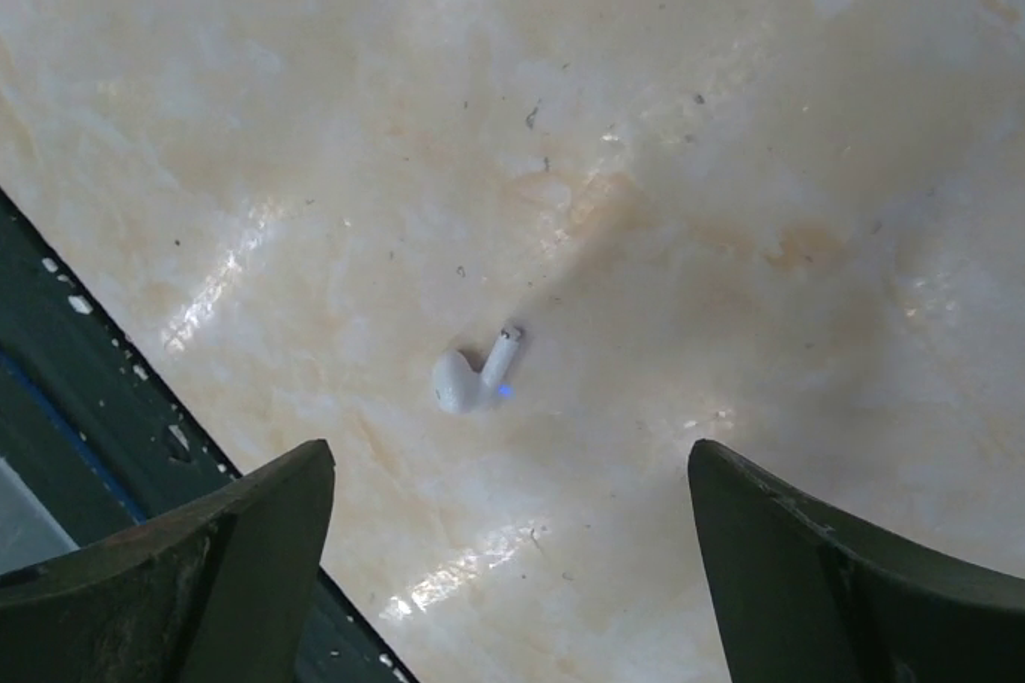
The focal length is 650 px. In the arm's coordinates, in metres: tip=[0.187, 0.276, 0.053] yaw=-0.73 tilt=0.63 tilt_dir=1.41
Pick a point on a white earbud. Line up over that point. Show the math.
White earbud: pixel (464, 388)
Spot straight below the gripper: (564, 390)
Offset right in the picture ≈ -0.031 m
Offset up in the picture ≈ -0.004 m
Picture right, in the arm's axes = (cos(yaw), sin(yaw)) = (cos(-0.73), sin(-0.73)) = (0.745, -0.667)
Picture up, in the arm's axes = (-sin(yaw), cos(yaw)) = (0.667, 0.745)
Move = offset right × picture right + offset up × picture up = -0.031 × (0.745, -0.667) + (-0.004) × (0.667, 0.745) = (-0.026, 0.018) m
New position = tip + move = (0.187, 0.276) + (-0.026, 0.018) = (0.161, 0.294) m
Length of the move = √((-0.026)² + 0.018²) = 0.032 m
Already lined up (within 0.02 m)? 0.032 ≥ 0.02, so no
